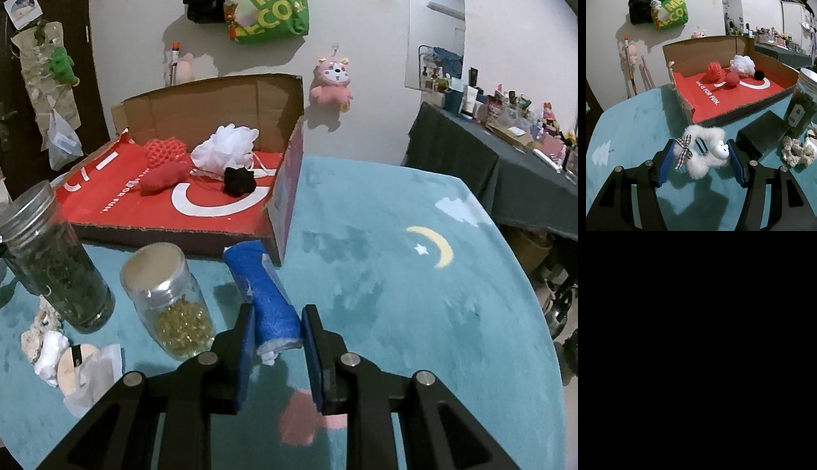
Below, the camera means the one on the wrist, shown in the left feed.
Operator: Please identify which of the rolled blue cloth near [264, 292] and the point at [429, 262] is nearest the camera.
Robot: The rolled blue cloth near [264, 292] sits closer.
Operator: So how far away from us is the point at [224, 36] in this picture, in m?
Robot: 0.883 metres or so.
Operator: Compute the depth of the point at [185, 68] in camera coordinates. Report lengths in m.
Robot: Depth: 0.934 metres.
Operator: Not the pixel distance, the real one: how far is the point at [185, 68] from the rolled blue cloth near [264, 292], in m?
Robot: The distance is about 1.256 metres.
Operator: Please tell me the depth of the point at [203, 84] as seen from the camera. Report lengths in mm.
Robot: It's about 349 millimetres away.
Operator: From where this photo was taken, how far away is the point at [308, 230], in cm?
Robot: Depth: 26.4 centimetres.
